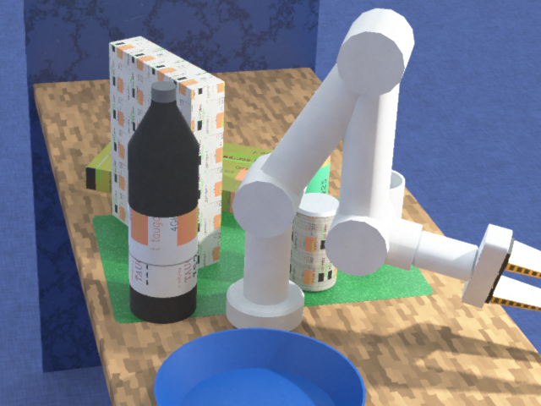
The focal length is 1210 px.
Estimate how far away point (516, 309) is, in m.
2.849
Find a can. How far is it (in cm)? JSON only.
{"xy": [311, 244], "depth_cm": 160.1}
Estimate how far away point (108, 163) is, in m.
1.876
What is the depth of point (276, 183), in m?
1.451
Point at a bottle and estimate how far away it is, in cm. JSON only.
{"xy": [163, 211], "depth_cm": 148.1}
